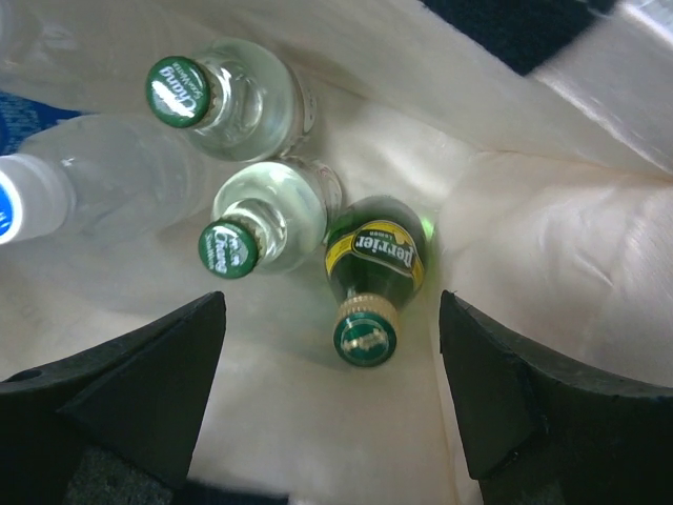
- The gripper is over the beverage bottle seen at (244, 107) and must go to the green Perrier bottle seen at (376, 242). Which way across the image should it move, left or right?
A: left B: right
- B
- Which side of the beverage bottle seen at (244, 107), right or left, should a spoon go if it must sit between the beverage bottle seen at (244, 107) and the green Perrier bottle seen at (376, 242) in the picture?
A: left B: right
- B
